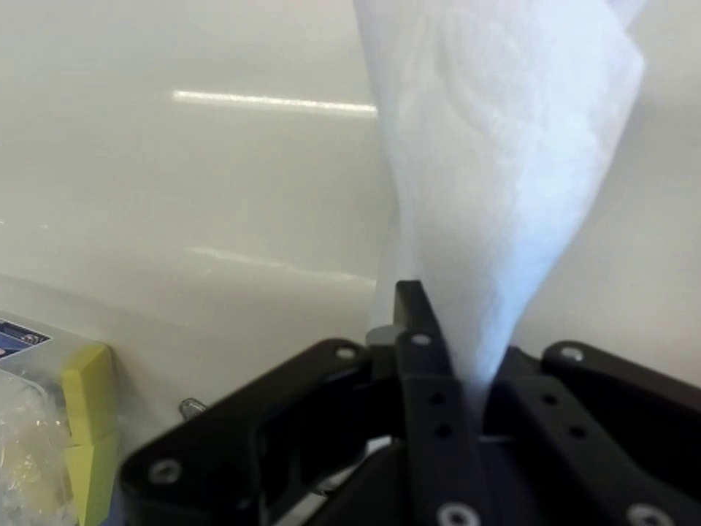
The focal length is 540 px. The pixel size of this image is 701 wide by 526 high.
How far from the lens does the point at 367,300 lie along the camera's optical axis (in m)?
0.280

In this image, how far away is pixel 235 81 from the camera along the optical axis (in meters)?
0.260

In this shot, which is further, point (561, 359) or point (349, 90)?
point (349, 90)

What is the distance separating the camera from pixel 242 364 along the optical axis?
12.77 inches

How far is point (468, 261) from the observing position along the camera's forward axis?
0.147 metres

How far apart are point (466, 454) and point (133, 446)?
0.366 metres

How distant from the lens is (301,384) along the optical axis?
0.353 ft

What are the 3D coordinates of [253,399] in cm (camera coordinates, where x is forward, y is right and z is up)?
(10.3, -1.9, -2.7)

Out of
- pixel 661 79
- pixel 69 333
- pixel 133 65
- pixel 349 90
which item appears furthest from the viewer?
pixel 69 333

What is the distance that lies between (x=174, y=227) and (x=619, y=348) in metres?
0.237

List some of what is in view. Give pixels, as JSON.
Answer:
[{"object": "white paper towel", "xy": [501, 146]}]

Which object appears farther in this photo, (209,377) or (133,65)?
(209,377)

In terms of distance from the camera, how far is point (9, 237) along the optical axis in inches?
13.90

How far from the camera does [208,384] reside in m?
0.340

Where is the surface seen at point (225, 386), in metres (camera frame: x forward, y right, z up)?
(0.335, -0.079, -0.078)

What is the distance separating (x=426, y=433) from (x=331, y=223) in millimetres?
190

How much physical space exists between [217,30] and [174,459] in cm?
22.2

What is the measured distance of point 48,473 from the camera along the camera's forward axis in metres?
0.357
